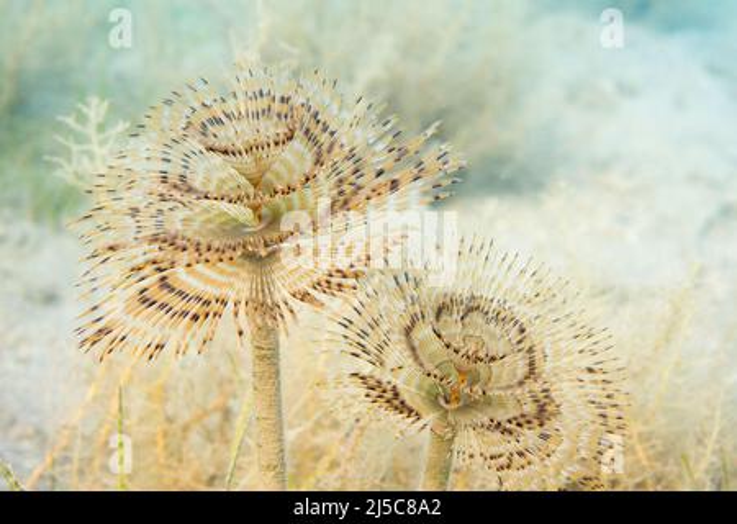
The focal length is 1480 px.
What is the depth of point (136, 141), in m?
0.44
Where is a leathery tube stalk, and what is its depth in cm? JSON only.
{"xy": [267, 405], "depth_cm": 42.5}
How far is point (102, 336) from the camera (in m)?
0.41
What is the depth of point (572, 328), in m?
0.46
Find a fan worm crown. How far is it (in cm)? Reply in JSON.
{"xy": [236, 205], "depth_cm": 41.4}
